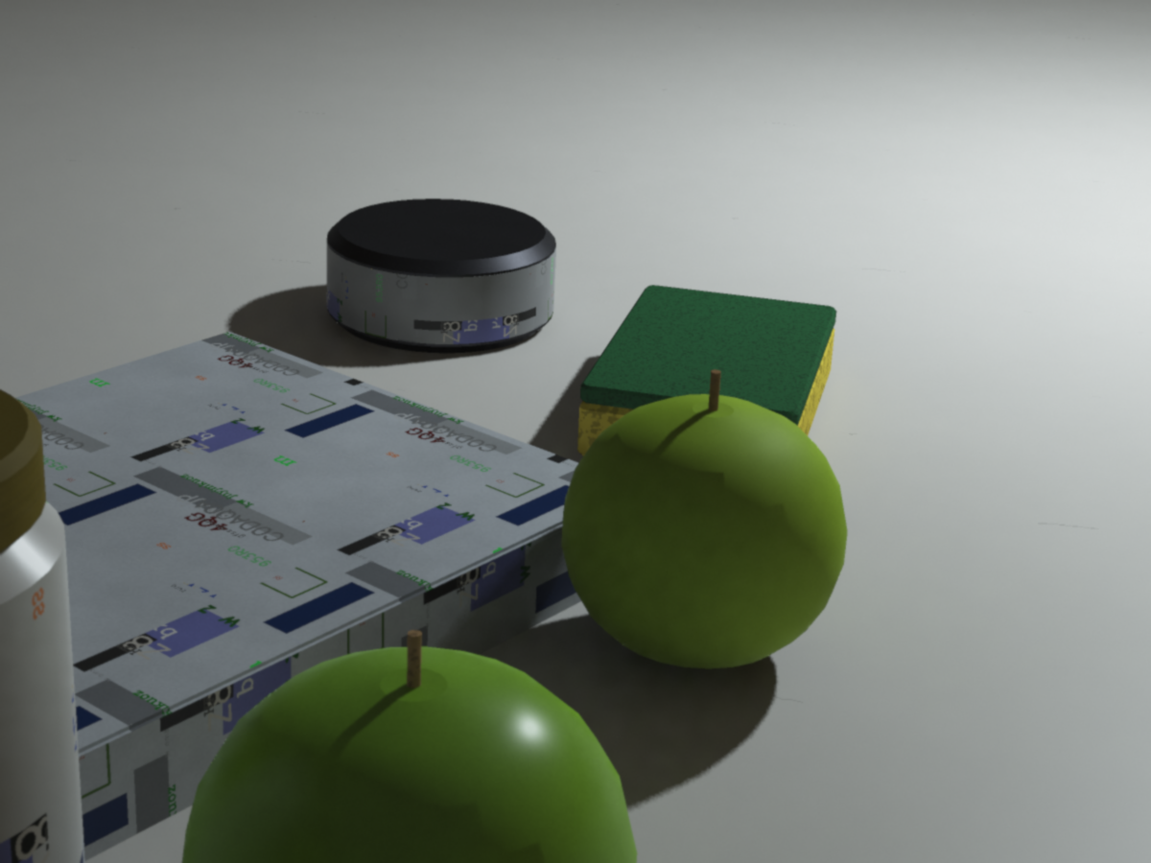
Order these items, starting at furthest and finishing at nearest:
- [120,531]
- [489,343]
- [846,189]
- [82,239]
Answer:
[846,189] > [82,239] > [489,343] > [120,531]

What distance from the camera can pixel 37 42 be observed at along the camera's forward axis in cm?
115.4

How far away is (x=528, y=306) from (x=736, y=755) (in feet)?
0.919

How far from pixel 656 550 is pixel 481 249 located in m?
0.261

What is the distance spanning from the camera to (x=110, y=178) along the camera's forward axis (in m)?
0.903

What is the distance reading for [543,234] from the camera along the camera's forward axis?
73.7 cm

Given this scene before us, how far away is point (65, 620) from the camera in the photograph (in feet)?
1.067

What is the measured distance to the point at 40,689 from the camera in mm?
317

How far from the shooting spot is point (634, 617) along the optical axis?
1.605ft

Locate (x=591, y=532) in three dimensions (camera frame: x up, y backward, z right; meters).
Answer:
(-0.025, -0.491, 0.004)

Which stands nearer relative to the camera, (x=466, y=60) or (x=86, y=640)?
(x=86, y=640)

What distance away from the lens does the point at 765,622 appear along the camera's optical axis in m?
0.487

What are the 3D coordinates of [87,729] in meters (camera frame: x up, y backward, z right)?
(-0.063, -0.424, -0.104)

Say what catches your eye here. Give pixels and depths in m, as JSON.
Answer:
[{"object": "sponge", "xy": [702, 339], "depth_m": 0.669}]

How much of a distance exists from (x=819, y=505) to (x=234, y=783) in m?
0.193

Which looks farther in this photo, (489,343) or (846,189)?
(846,189)

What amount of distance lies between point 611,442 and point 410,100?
603 mm

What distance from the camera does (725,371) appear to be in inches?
25.30
